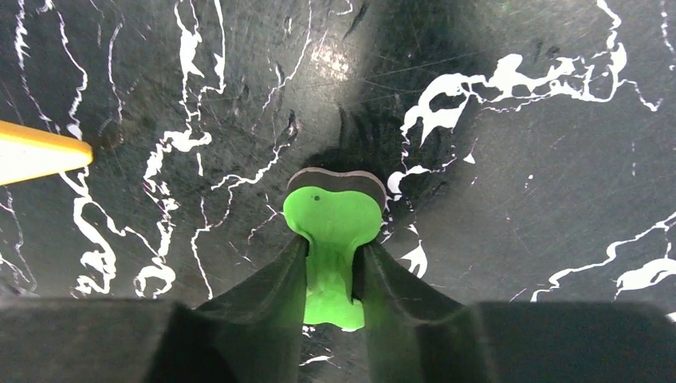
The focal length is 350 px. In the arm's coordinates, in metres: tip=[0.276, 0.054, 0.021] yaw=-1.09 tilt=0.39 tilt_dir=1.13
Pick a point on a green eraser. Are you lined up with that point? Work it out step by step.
Green eraser: pixel (333, 215)
Where the gripper would land: (325, 224)
Gap right in the picture ≈ 0.009 m
Gap up in the picture ≈ 0.022 m
Picture right, in the arm's axes = (cos(yaw), sin(yaw)) = (cos(-1.09), sin(-1.09)) = (0.462, -0.887)
Picture up, in the arm's axes = (-sin(yaw), cos(yaw)) = (0.887, 0.462)
Move = gap right × picture right + gap up × picture up = 0.009 × (0.462, -0.887) + 0.022 × (0.887, 0.462) = (0.024, 0.002) m
Goal = tip + move = (0.276, 0.054) + (0.024, 0.002) = (0.300, 0.056) m
Length of the move = √(0.024² + 0.002²) = 0.024 m
Lined up (within 0.02 m)? 0.024 ≥ 0.02, so no
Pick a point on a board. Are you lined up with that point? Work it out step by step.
Board: pixel (36, 152)
Where the gripper would land: (325, 224)
Gap right in the picture ≈ -0.103 m
Gap up in the picture ≈ 0.041 m
Picture right, in the arm's axes = (cos(yaw), sin(yaw)) = (cos(-1.09), sin(-1.09)) = (0.462, -0.887)
Picture up, in the arm's axes = (-sin(yaw), cos(yaw)) = (0.887, 0.462)
Move = gap right × picture right + gap up × picture up = -0.103 × (0.462, -0.887) + 0.041 × (0.887, 0.462) = (-0.011, 0.110) m
Goal = tip + move = (0.276, 0.054) + (-0.011, 0.110) = (0.265, 0.164) m
Length of the move = √((-0.011)² + 0.110²) = 0.111 m
Lined up (within 0.02 m)? 0.111 ≥ 0.02, so no
